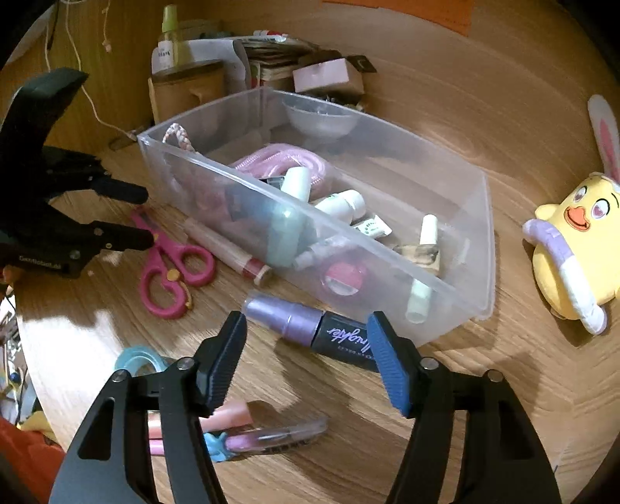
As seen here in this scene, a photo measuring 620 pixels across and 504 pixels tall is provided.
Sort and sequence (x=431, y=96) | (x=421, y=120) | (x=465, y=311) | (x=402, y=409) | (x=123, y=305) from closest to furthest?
1. (x=402, y=409)
2. (x=465, y=311)
3. (x=123, y=305)
4. (x=431, y=96)
5. (x=421, y=120)

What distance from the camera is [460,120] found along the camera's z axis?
22.4 centimetres

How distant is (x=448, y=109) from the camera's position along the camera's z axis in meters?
0.225

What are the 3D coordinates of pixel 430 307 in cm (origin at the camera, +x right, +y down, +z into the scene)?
(5.8, 2.4, 9.9)

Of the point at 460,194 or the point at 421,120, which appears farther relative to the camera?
the point at 421,120

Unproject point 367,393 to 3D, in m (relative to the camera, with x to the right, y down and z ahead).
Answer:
(0.037, 0.082, 0.123)

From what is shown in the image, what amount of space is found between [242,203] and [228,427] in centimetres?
12.2

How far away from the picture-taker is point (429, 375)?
2.56 inches

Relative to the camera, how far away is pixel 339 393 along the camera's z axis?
0.122 m

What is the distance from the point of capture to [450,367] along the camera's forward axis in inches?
5.23

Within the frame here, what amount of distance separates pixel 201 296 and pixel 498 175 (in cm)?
37.2

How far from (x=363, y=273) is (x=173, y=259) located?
5.31 inches

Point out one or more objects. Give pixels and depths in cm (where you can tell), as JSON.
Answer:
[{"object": "teal bottle", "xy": [287, 233], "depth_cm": 12.2}, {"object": "yellow bunny-eared plush", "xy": [570, 248]}, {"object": "small pink box", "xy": [326, 74], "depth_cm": 22.2}, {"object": "clear plastic bin", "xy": [457, 295]}]

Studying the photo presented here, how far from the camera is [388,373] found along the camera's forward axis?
0.080 meters

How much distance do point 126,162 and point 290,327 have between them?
327 mm

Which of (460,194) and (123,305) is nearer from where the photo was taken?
(123,305)

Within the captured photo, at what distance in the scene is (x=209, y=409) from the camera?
5.9 centimetres

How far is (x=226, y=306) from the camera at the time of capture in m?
0.149
